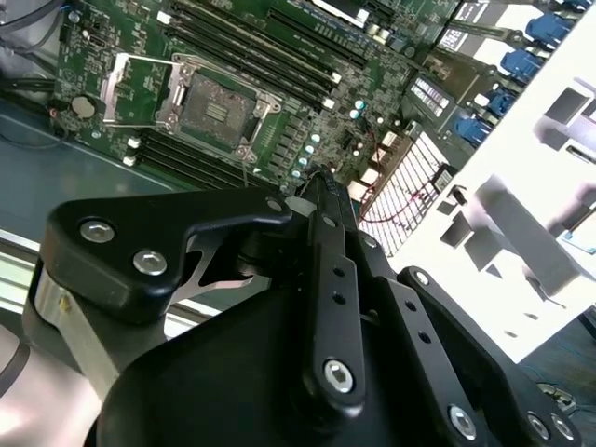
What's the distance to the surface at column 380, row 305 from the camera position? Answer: The depth is 99 mm.
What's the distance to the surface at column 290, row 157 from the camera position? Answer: The depth is 361 mm.
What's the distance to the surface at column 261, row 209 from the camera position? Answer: The depth is 111 mm.
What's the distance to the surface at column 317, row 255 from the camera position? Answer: The depth is 98 mm.
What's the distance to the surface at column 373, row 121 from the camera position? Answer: The depth is 340 mm.
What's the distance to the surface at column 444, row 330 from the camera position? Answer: The depth is 106 mm.
